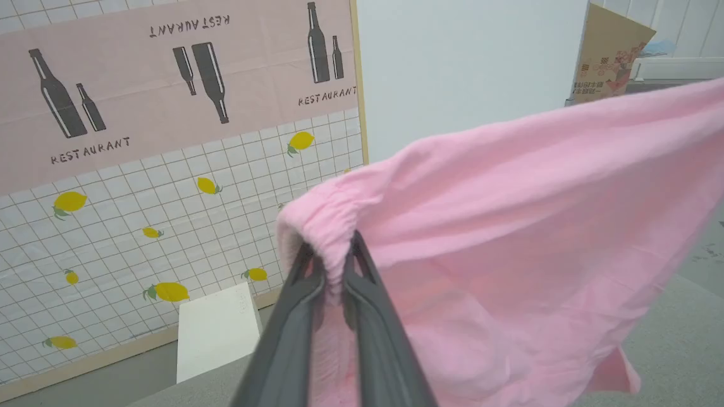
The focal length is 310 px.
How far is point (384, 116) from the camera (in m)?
1.124
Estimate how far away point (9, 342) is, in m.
0.824
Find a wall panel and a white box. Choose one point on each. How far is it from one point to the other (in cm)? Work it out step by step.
Wall panel: pixel (105, 126), depth ≈ 68.4 cm
White box: pixel (217, 337), depth ≈ 84.9 cm
Offset across the image ≈ 57.5 cm
Depth offset = 84.9 - 68.4 = 16.5 cm
Distance = sqrt(offset across the image^2 + depth offset^2) = sqrt(57.5^2 + 16.5^2) = 59.8 cm
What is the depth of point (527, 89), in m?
1.308
